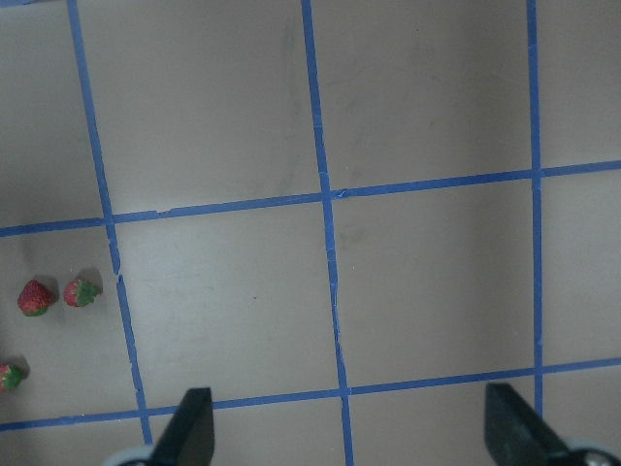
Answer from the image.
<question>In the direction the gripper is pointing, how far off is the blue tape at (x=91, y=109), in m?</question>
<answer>0.336</answer>
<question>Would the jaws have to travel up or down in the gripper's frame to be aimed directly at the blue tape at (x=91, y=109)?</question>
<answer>up</answer>
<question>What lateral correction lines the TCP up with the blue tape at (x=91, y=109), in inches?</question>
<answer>9.9 left</answer>
